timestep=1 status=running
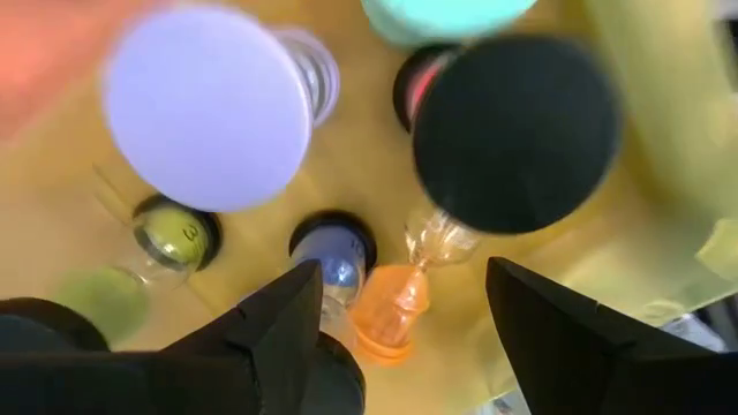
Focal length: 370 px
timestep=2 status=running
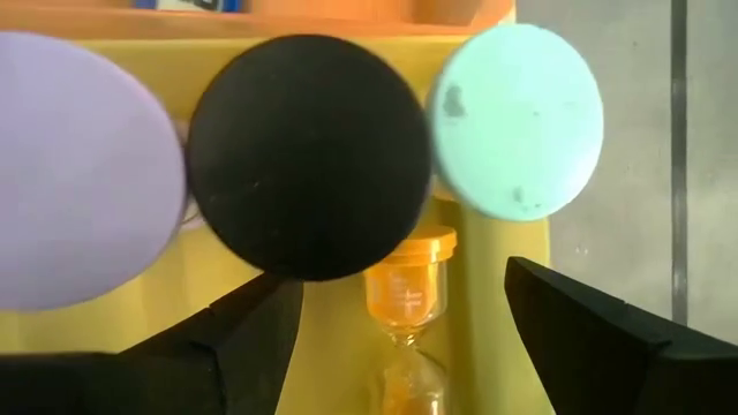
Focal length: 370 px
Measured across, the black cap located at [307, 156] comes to 44 millimeters.
